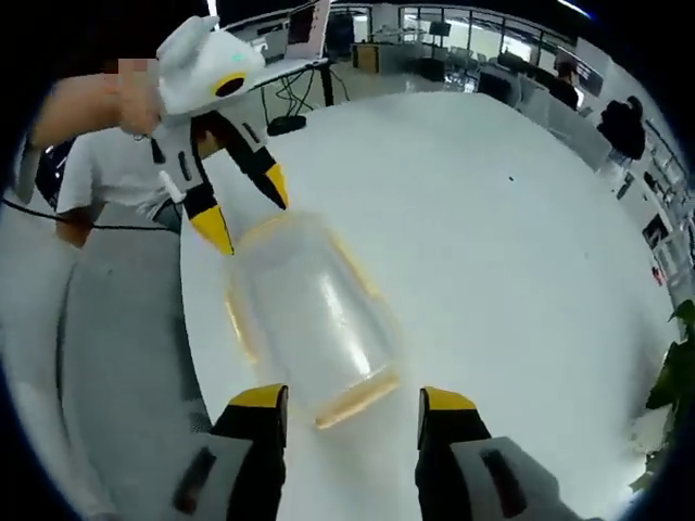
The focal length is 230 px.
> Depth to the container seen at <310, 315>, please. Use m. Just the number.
0.242
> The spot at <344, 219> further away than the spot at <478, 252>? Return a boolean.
True
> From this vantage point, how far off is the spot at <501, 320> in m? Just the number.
0.215
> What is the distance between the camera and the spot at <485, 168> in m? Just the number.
0.344
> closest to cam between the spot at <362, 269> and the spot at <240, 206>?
spot at <362, 269>
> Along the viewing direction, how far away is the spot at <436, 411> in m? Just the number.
0.080
